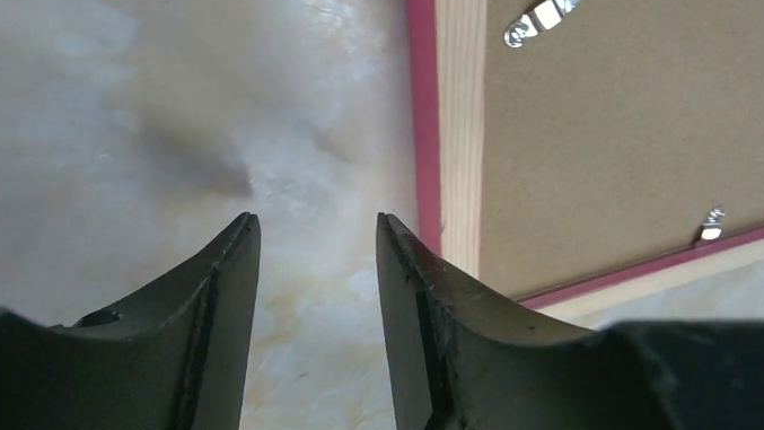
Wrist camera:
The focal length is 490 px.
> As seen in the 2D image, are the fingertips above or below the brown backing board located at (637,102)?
below
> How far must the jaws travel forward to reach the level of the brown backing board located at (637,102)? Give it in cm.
about 5.3 centimetres
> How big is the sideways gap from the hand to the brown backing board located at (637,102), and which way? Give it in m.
0.120 metres right
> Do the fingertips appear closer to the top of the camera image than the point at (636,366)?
yes
